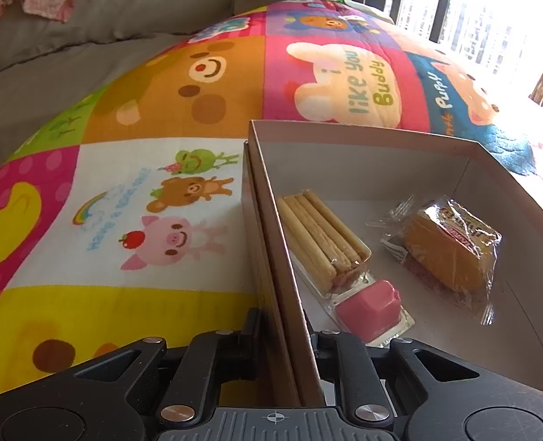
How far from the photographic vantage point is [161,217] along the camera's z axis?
0.234 m

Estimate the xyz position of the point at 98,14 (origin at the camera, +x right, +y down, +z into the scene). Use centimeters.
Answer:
(-62.9, -76.3, 91.2)

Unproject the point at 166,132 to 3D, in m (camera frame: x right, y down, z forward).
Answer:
(-0.107, -0.091, 0.320)

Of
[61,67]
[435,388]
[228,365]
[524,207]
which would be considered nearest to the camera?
[435,388]

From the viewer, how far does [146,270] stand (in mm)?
193

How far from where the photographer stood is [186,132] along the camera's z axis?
32.3cm

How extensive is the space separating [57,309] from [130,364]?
0.131 meters

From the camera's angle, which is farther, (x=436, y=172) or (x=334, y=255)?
(x=436, y=172)

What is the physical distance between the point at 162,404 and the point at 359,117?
1.150 feet

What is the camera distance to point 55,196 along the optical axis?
0.292 meters

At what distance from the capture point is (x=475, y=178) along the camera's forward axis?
23.7 cm

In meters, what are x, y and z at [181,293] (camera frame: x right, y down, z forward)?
(-0.052, 0.042, 0.182)

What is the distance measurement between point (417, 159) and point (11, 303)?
1.049 ft

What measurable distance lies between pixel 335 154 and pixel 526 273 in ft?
0.540

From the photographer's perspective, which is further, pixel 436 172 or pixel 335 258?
pixel 436 172

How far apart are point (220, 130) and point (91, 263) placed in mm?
191

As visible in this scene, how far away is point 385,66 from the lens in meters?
0.376

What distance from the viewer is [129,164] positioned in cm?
30.6

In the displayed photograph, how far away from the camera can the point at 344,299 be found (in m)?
0.183

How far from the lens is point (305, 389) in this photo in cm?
8.5

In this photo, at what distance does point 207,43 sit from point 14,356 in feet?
1.386

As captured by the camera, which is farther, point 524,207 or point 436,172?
point 436,172

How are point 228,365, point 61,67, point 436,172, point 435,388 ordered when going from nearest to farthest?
point 435,388
point 228,365
point 436,172
point 61,67
